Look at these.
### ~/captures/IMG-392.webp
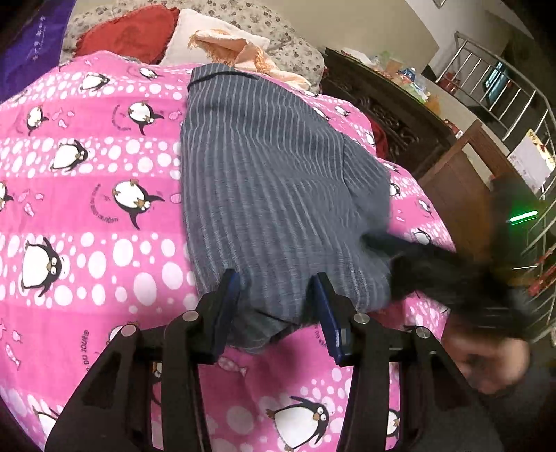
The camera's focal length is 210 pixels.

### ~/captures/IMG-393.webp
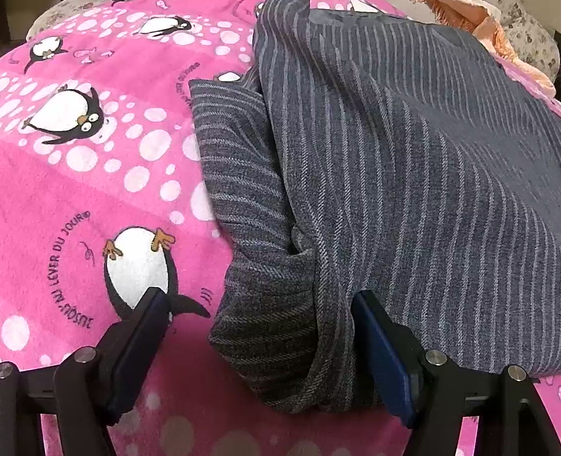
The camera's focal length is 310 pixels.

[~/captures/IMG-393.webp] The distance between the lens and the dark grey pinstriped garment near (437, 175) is 12.3 cm.
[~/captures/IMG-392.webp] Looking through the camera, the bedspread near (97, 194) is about 15.0 cm away.
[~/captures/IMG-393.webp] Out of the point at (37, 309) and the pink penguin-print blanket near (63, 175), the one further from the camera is the pink penguin-print blanket near (63, 175).
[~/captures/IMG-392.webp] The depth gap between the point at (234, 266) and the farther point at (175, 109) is 10.5 cm.
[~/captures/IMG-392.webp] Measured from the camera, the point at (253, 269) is 13.1 cm away.
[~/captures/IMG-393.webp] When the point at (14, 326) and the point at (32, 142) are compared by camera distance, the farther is the point at (32, 142).
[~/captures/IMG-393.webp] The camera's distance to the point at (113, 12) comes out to 22.2 cm.
